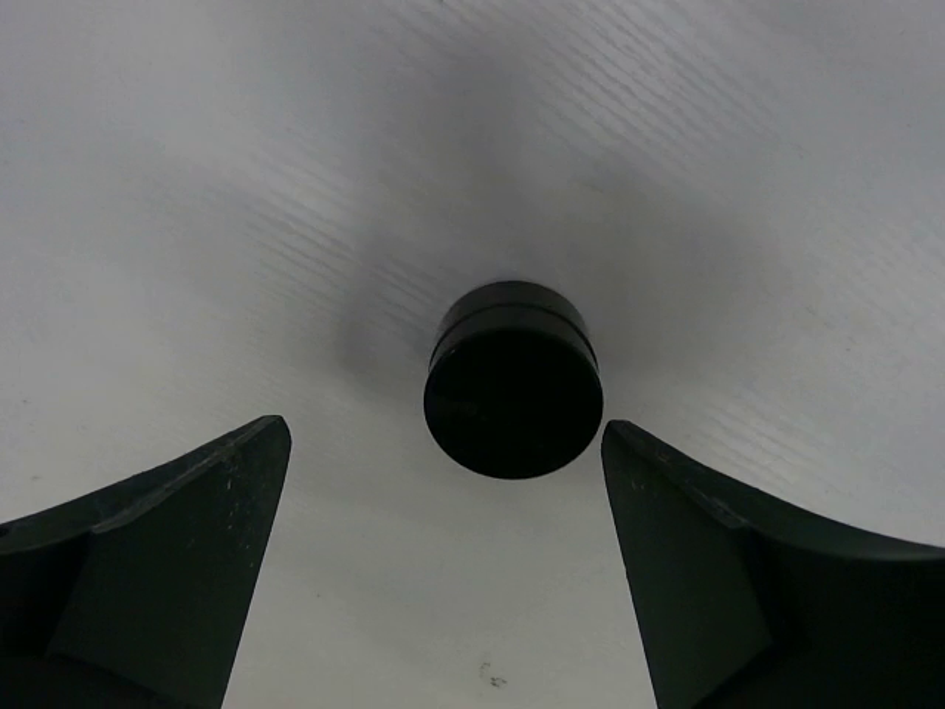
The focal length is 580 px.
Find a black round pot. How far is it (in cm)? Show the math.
Location: (513, 398)
Edge pixels: (513, 282), (513, 477)
Size in pixels = 477 - 282 = 195 px
True size: about 5.3 cm
Depth = focal length * true size / size in pixels = 580 * 5.3 / 195 = 15.8 cm
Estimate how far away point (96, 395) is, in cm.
19.1
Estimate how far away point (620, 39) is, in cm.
13.4
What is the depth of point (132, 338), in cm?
18.0
